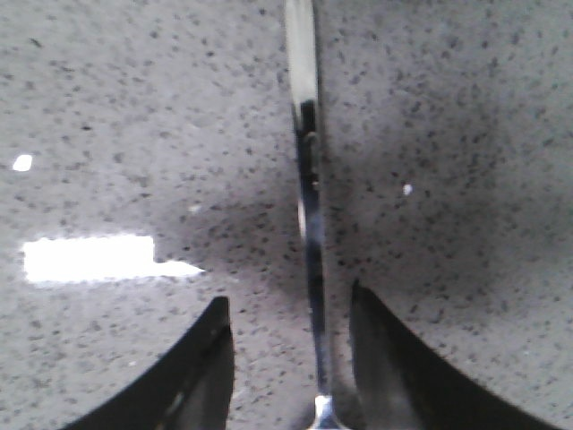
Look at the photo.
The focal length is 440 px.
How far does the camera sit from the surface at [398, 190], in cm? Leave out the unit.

14.9

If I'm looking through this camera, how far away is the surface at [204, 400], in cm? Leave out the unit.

7.8

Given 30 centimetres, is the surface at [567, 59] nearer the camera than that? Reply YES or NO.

YES

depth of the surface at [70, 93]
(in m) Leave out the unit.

0.143

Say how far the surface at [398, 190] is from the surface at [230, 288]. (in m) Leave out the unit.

0.067

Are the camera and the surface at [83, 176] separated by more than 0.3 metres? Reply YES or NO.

NO

